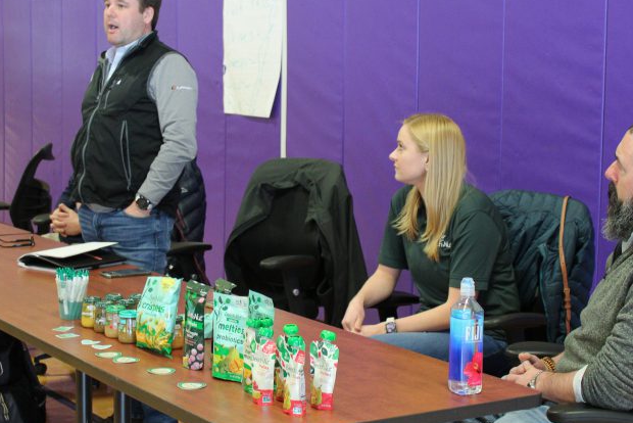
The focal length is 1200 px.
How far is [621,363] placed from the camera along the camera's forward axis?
254cm

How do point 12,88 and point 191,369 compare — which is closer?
point 191,369

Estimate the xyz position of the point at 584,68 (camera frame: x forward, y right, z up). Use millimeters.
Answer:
(4492, 996, 529)

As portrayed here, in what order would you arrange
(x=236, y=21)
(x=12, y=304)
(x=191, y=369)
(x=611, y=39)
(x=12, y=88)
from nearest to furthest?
(x=191, y=369) → (x=12, y=304) → (x=611, y=39) → (x=236, y=21) → (x=12, y=88)

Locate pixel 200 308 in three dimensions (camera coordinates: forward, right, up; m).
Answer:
(2.82, -0.27, -0.23)

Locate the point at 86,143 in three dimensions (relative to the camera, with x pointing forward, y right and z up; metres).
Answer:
(4.35, -0.84, 0.25)

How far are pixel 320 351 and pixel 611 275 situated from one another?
30.2 inches

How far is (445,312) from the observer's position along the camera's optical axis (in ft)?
12.0

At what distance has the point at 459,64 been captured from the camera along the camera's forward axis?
500cm

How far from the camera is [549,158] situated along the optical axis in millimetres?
4622

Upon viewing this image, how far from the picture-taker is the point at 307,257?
4278 mm

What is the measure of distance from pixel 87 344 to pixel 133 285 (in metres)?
0.70

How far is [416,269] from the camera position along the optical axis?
3.80 meters

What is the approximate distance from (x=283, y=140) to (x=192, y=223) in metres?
1.48

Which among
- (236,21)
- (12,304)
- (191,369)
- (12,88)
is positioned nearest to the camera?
(191,369)

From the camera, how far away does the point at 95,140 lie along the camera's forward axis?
14.1 ft

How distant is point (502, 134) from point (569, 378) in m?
2.24

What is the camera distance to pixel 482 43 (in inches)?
193

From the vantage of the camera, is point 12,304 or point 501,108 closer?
point 12,304

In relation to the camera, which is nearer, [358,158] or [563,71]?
[563,71]

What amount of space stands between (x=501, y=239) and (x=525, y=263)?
0.21m

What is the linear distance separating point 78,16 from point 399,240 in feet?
15.7

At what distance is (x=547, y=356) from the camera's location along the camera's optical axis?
3078 mm
